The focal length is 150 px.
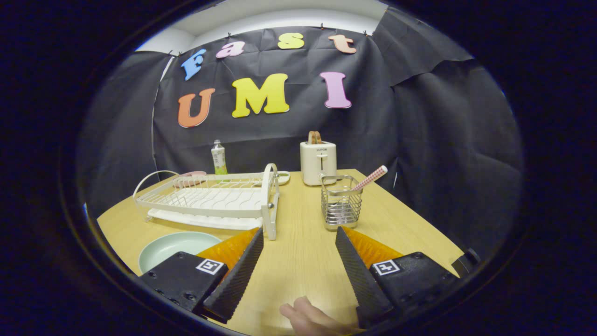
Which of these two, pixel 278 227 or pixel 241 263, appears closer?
pixel 241 263

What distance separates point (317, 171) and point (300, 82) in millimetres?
672

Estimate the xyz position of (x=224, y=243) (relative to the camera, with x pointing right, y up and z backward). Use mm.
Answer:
(-66, -69, -99)

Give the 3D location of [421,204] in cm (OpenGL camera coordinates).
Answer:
(64.2, -20.4, -60.3)

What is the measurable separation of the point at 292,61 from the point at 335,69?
0.936ft

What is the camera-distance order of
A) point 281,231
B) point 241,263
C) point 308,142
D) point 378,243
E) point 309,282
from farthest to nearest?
point 308,142 → point 281,231 → point 309,282 → point 378,243 → point 241,263

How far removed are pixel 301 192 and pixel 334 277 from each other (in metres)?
0.355

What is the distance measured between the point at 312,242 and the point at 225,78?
3.627ft

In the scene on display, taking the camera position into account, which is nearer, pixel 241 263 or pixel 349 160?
pixel 241 263

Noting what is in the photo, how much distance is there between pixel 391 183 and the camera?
89.1 cm

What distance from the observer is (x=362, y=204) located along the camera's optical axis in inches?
14.77

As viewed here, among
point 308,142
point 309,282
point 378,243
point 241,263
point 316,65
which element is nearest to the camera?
point 241,263

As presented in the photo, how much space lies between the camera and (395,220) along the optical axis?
10.84 inches

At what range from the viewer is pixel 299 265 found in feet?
0.594

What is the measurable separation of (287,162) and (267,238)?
645 millimetres

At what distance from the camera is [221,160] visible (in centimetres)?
59.3

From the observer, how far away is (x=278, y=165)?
86.6 cm

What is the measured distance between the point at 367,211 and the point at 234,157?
78.6cm

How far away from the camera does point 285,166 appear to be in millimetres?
871

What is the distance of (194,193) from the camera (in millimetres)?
436

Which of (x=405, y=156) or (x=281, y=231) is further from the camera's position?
(x=405, y=156)

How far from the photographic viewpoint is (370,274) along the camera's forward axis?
0.201ft

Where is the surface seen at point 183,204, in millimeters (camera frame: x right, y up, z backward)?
(-379, -119, -349)
